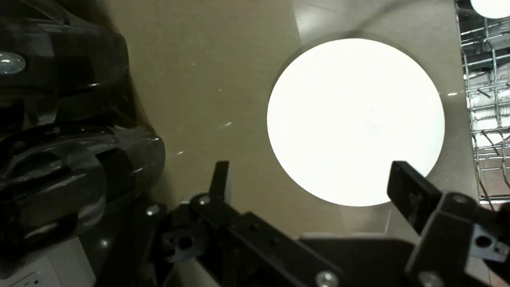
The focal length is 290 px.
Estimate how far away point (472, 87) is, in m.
0.568
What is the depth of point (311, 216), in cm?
42.6
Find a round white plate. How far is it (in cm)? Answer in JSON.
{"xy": [356, 114], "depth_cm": 35.1}
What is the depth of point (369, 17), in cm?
31.4
